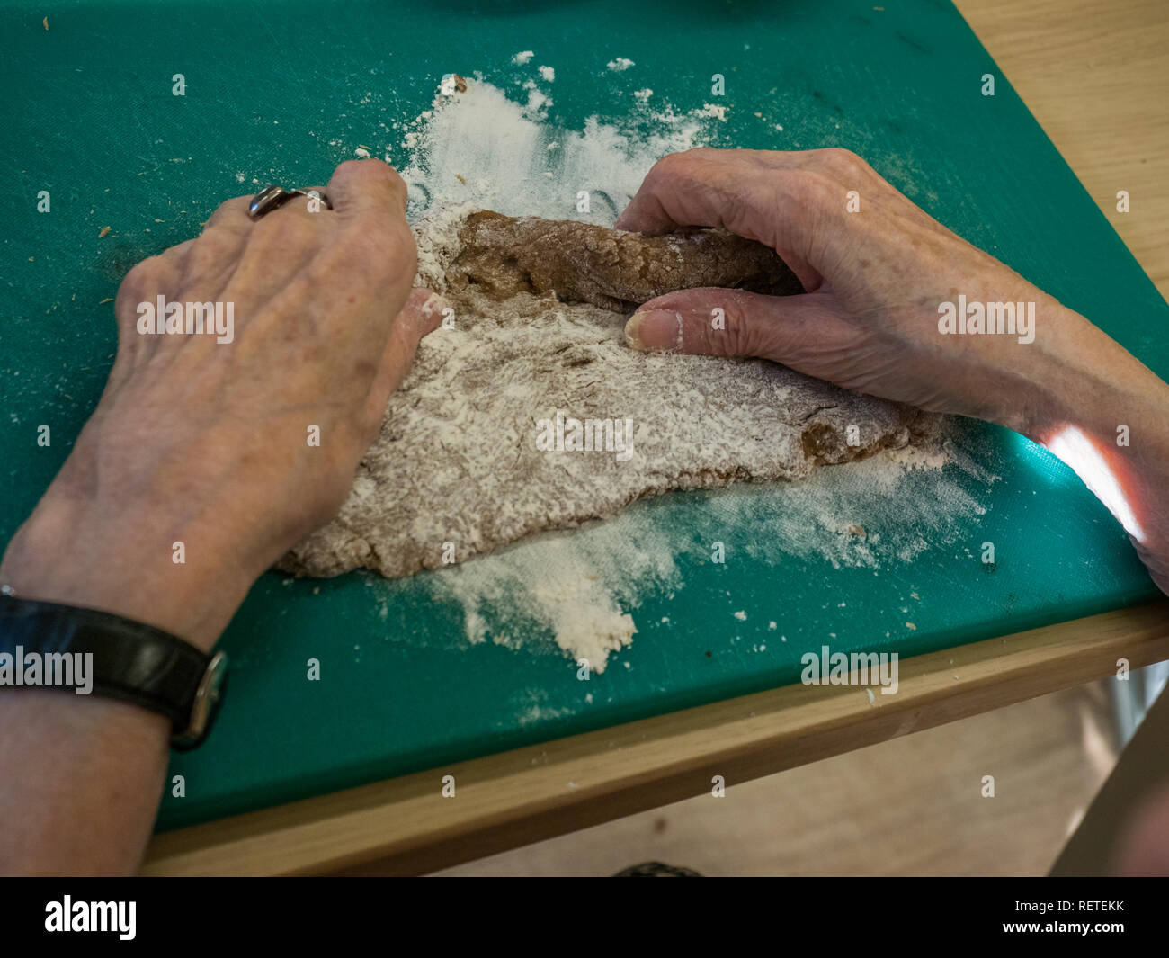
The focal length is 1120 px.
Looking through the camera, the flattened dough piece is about 16.2 inches away.
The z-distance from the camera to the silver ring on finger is 15.1 inches.
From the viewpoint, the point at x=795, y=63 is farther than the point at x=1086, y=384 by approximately 5.1 inches.
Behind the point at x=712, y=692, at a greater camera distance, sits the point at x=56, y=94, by 3.4 inches.
